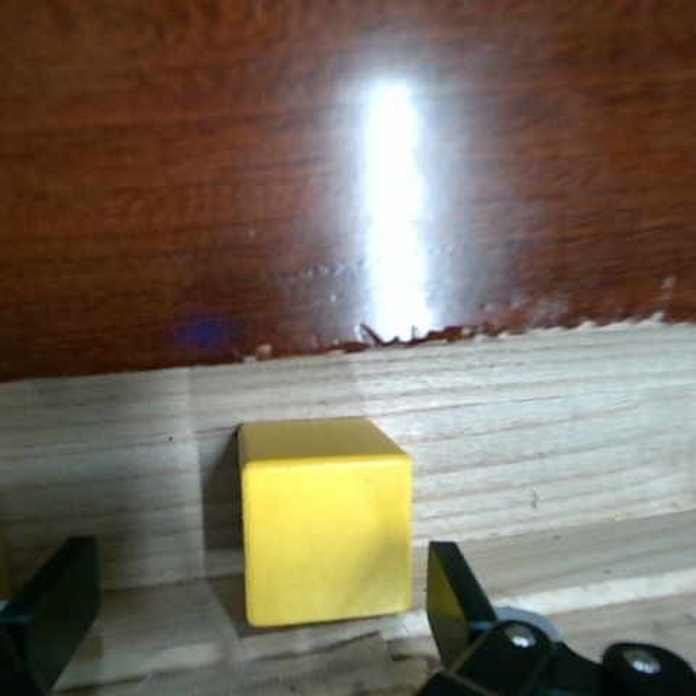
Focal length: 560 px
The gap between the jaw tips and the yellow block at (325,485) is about 28 mm.
